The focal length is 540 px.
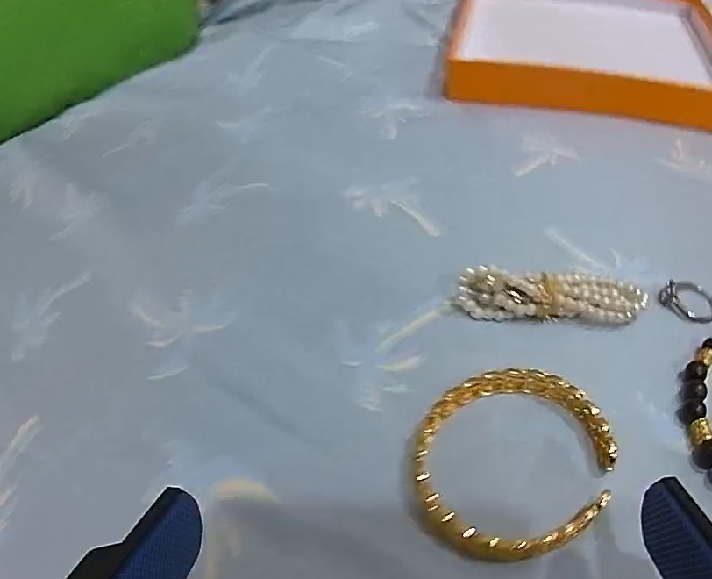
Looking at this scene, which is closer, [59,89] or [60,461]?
[60,461]

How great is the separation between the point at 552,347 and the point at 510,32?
0.320 m

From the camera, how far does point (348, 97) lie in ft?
1.099

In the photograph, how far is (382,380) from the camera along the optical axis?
169 millimetres

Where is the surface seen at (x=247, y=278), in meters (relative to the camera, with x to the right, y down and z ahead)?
(-0.044, -0.005, 0.214)

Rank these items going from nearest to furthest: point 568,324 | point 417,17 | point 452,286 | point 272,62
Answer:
point 568,324 < point 452,286 < point 272,62 < point 417,17

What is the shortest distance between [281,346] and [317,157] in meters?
0.134

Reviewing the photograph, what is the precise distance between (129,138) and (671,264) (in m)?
0.334

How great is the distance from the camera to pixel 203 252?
0.231m

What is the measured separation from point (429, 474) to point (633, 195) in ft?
0.578

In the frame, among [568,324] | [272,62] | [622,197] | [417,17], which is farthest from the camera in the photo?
[417,17]

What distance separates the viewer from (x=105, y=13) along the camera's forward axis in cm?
42.4

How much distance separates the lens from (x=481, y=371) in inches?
6.59

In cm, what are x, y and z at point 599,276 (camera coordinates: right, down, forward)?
(9.4, -0.6, 19.3)

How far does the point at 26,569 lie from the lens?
5.06 inches

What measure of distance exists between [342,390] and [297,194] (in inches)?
4.74

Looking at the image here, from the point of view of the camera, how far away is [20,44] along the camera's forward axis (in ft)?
1.250

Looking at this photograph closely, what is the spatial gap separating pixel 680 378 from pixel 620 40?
1.100 feet

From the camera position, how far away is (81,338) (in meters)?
0.200

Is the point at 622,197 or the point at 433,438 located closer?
the point at 433,438

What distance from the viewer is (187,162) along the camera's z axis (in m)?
0.298

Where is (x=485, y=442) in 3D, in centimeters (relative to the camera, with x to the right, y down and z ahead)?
(3.7, 4.4, 14.8)

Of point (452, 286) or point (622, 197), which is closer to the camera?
point (452, 286)
